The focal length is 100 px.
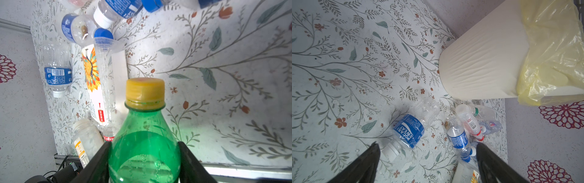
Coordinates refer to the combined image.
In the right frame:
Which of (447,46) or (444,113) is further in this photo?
(447,46)

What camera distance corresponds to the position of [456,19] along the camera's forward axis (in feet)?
1.596

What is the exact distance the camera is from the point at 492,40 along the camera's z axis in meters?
0.230

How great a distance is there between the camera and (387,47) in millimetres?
283

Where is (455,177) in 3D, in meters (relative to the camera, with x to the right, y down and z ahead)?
(0.088, 0.266, 0.336)

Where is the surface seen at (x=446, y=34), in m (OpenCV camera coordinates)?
(0.073, -0.232, 0.453)

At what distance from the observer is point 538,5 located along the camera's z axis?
0.168 m

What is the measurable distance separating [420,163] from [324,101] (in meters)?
0.262

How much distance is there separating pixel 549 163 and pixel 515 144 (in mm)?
149

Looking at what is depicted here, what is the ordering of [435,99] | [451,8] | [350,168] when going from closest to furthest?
[350,168] < [435,99] < [451,8]

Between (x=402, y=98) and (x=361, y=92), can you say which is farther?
(x=402, y=98)

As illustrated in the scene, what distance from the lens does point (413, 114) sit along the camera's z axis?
0.920 ft

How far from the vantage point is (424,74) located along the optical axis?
34.5 cm

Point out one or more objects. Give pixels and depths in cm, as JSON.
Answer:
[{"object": "blue-labelled bottle", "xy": [408, 131], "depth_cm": 21.8}]

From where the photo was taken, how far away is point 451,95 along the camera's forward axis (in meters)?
0.400

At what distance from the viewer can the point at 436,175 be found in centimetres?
31.2

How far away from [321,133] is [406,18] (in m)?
0.354

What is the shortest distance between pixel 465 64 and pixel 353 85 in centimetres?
28.3
